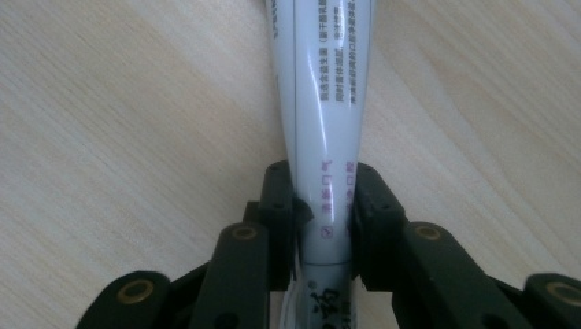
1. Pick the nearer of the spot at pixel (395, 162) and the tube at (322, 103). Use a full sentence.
For the spot at pixel (395, 162) versus the tube at (322, 103), closer to the camera is the tube at (322, 103).
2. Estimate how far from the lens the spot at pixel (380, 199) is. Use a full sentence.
The spot at pixel (380, 199) has a depth from the camera of 0.077 meters.
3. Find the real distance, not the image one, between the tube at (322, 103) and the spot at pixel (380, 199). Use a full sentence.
The segment joining the tube at (322, 103) and the spot at pixel (380, 199) has a length of 0.029 meters.
